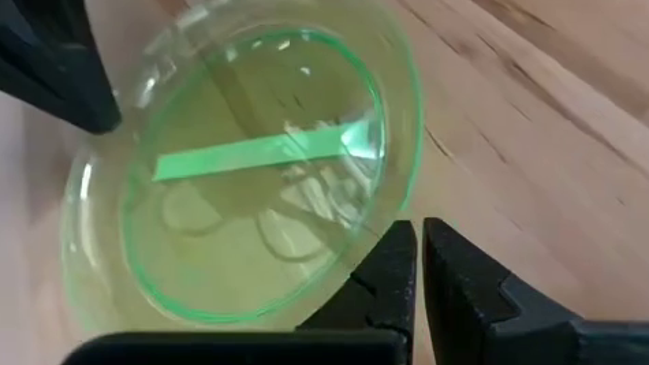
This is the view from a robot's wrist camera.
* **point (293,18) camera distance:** 19 centimetres.
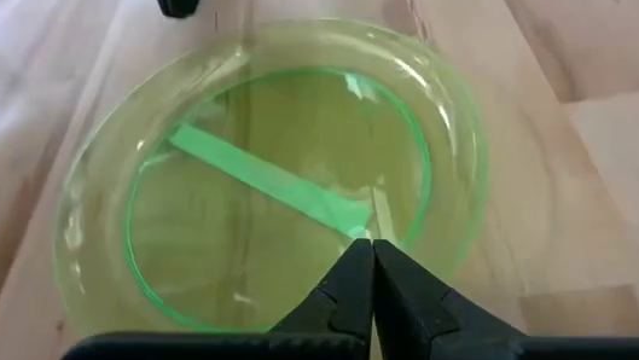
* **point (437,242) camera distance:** 14 centimetres.
